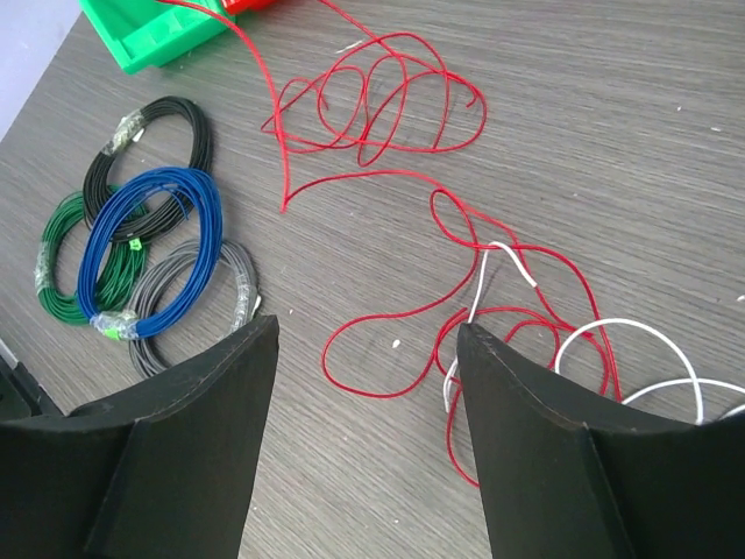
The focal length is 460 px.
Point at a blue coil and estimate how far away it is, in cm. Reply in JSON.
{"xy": [192, 183], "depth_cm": 34.5}
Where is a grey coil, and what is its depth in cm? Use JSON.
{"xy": [151, 288], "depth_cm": 35.6}
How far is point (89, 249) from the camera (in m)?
0.378
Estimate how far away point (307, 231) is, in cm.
32.3
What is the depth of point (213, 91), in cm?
41.1
